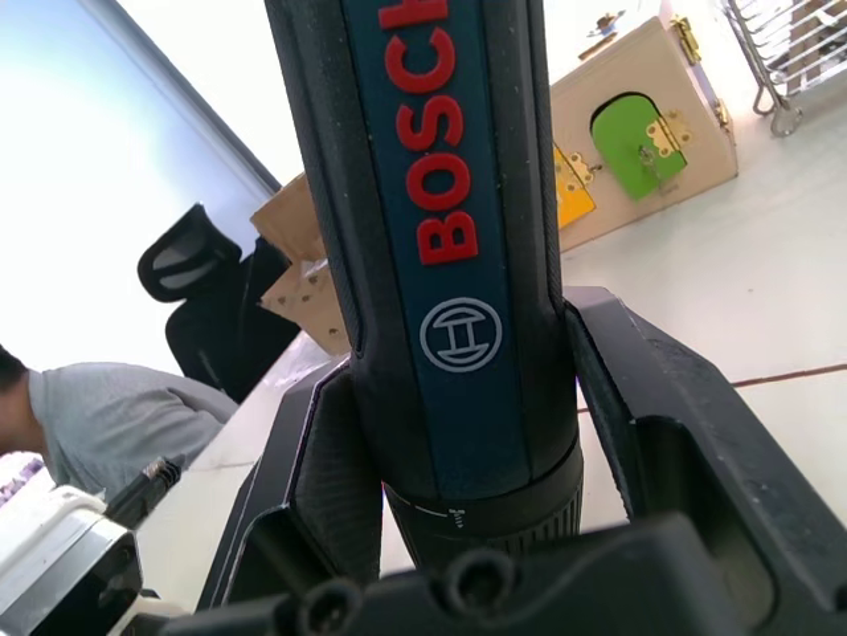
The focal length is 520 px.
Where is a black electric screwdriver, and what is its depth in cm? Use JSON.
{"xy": [418, 98], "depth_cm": 5.9}
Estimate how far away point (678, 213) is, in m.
0.377
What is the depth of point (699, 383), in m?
0.062
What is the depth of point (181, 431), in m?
0.906
